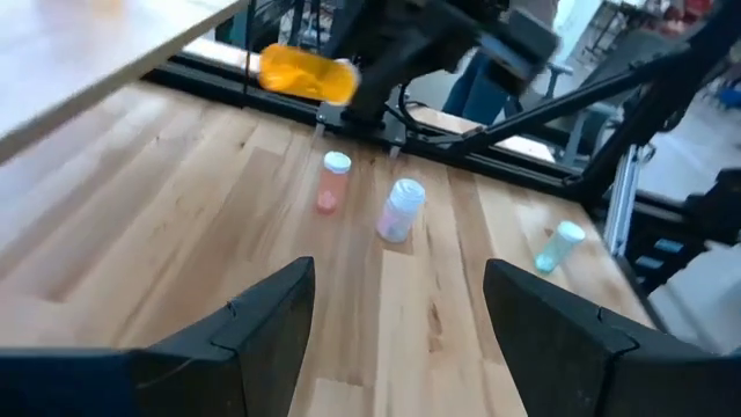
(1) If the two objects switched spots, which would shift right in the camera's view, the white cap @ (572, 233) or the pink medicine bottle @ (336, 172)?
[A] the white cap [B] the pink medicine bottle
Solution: [B]
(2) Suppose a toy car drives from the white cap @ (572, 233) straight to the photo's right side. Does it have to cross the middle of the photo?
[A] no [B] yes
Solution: [A]
